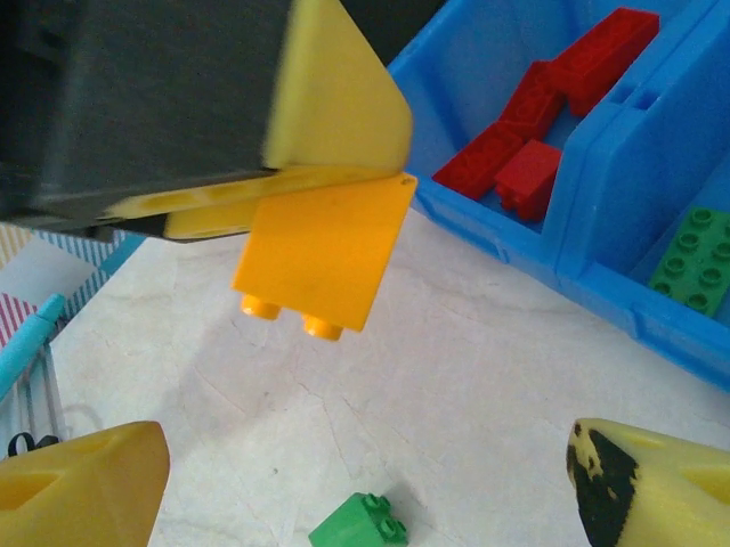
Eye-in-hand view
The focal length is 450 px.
(1) A point one quarter of the way from the small green brick at (692,272) toward the green lego at (363,523) lies on which side of the small green brick at (692,272), right or left?
Solution: left
(2) Project the centers of the small green brick at (692,272) and the green lego at (363,523) onto the image's horizontal axis. Which end of the resulting interval, left or right, comes from the green lego at (363,523)?
Solution: left
